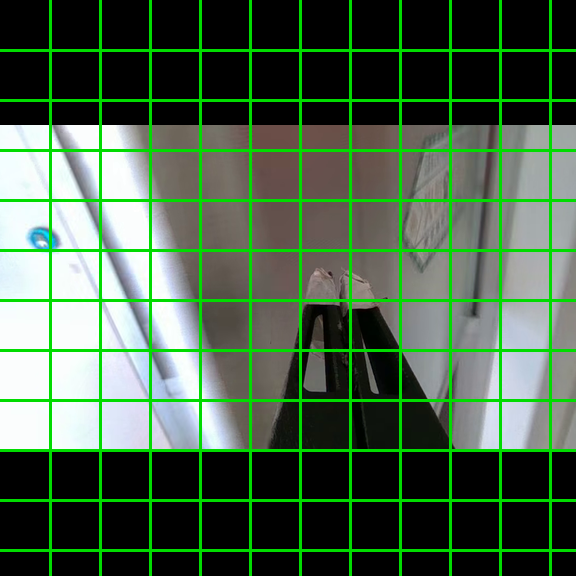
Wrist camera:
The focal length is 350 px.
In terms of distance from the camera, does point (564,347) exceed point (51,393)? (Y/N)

N.

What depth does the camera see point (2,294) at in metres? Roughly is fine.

0.82

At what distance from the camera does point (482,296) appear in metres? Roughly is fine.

0.65

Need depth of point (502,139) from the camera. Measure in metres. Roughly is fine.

0.52

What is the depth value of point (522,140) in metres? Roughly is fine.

0.52

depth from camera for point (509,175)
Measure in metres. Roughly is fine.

0.55

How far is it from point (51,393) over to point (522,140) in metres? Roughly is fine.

1.17

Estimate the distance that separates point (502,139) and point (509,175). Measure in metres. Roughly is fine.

0.06

